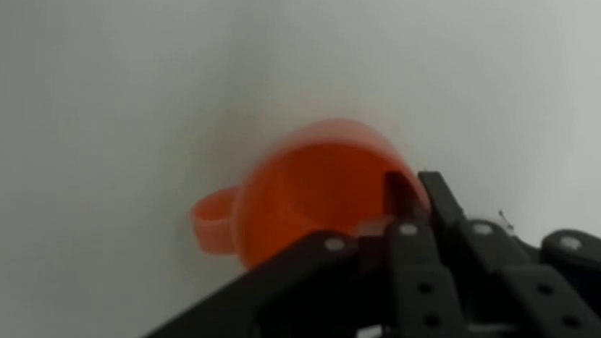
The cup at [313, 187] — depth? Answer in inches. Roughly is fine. Approximately 7in.
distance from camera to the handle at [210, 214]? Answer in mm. About 177mm.
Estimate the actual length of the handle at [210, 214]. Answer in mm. Roughly 20mm at its longest.
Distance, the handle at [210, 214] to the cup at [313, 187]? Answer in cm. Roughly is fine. About 4cm, straight-line.
